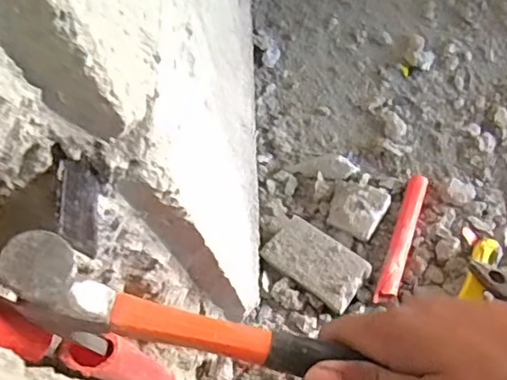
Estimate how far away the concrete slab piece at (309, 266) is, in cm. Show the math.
Edge pixels: (274, 233), (357, 293)
Physical size ≈ 10.3 cm
Size in the image = √((357 − 274)² + (293 − 233)²) = 102 px
Focal length ≈ 570 px
Depth = focal length × physical size / size in the image = 570 × 10.3 / 102 = 57.6 cm
